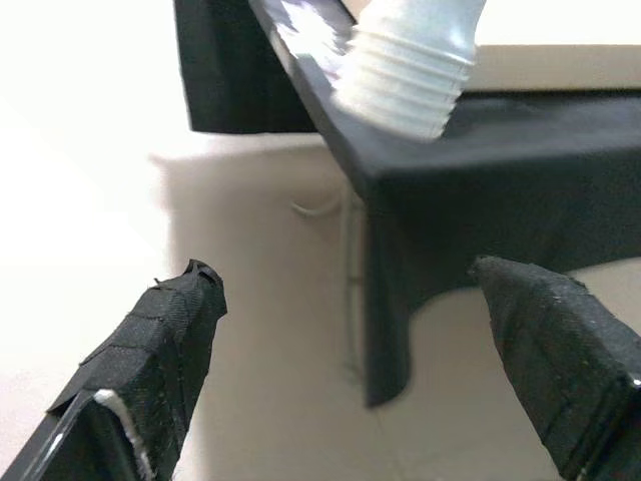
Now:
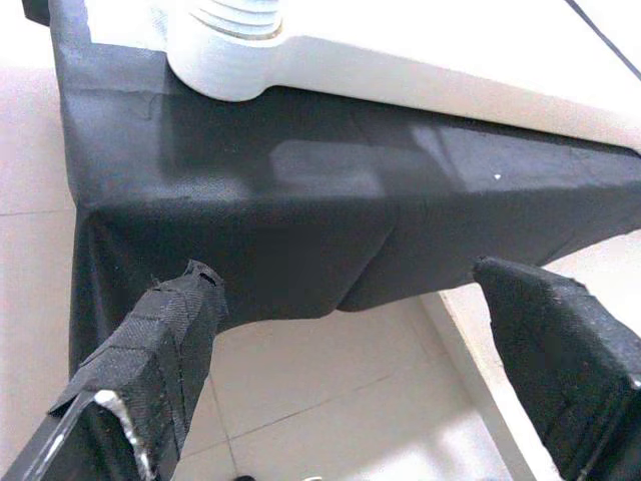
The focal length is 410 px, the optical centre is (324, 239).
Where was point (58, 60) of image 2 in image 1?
[310, 118]
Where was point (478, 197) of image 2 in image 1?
out of view
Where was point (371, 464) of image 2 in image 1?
out of view
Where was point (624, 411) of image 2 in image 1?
on the gripper
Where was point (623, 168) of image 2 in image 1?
out of view
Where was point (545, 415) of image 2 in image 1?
on the gripper
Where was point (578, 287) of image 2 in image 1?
on the gripper
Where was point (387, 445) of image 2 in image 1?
out of view
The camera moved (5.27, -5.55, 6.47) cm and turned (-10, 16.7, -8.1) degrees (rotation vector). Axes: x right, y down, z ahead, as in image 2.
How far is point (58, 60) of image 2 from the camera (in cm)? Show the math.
In image 1: (310, 118)
Lens distortion: small
With the camera's turn undone = (310, 118) rotated by (10, -16.7, 8.1) degrees = (205, 16)
Parallax in x = 205 - 58 = 147 px
Pixels from centre = 205 - 324 = -119 px
Depth = (focal length * move right - pixels from centre * move ahead) / parallax = (410 * 5.27 - (-119) * 6.47) / 147 = (2160.7 - (-769.93)) / 147 = 2930.63 / 147 = 19.9 cm
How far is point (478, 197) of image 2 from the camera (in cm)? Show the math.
In image 1: out of view, so can't triangulate
Estimated depth ~ 29.0 cm
